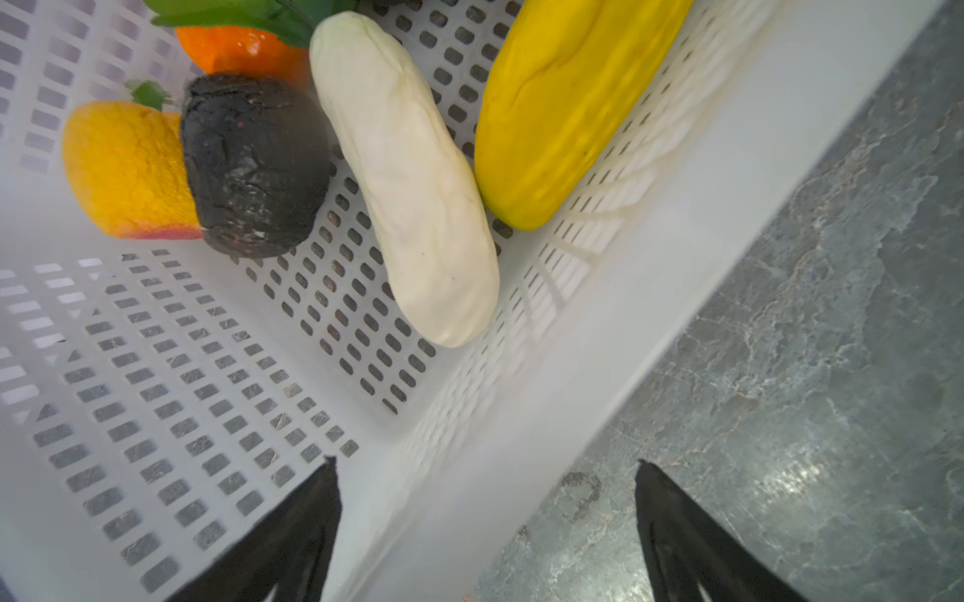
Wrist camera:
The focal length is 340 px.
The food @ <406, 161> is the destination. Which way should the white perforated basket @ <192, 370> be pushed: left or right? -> right
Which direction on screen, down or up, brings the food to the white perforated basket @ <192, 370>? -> down
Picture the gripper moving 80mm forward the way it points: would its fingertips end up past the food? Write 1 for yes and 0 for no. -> 1
